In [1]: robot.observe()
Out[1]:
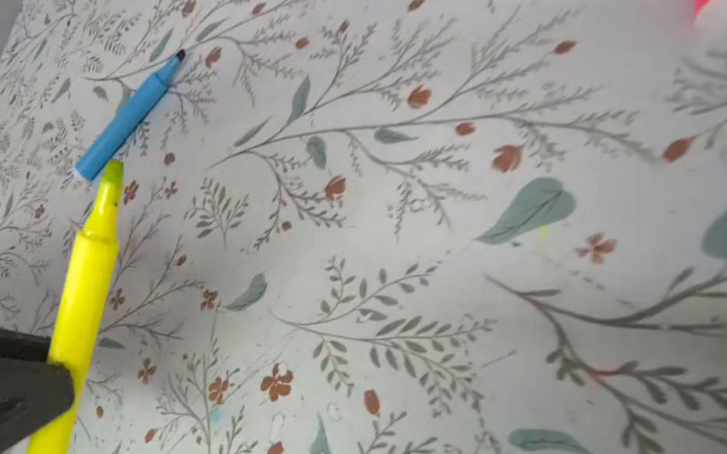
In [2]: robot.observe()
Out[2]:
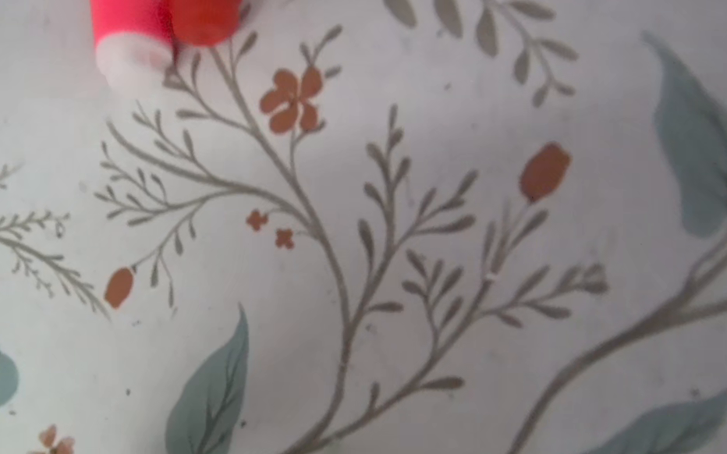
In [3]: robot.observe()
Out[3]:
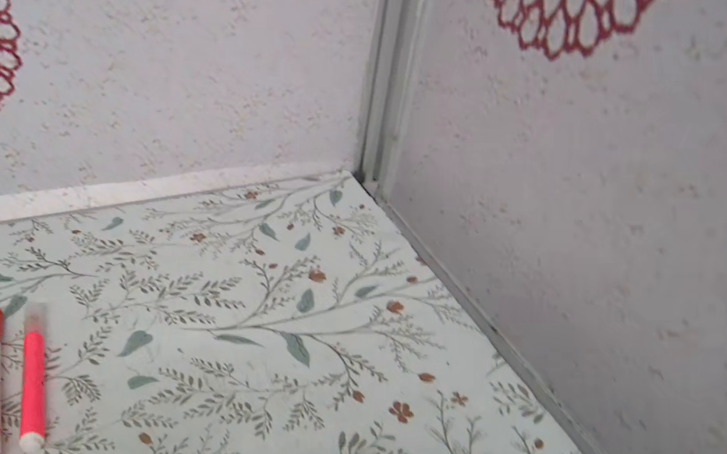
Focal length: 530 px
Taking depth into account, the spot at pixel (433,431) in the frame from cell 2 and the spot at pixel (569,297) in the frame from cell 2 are 3 centimeters apart.
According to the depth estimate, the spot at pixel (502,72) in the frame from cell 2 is 11 centimeters from the camera.
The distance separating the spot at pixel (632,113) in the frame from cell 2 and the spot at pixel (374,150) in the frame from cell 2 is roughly 4 centimeters.
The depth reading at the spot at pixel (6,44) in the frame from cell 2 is 11 centimeters.
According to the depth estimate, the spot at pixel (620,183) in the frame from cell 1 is 21 centimeters from the camera.
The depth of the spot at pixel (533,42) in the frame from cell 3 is 47 centimeters.
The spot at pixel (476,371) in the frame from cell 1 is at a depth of 20 centimeters.
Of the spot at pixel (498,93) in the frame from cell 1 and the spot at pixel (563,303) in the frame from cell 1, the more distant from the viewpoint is the spot at pixel (498,93) in the frame from cell 1.
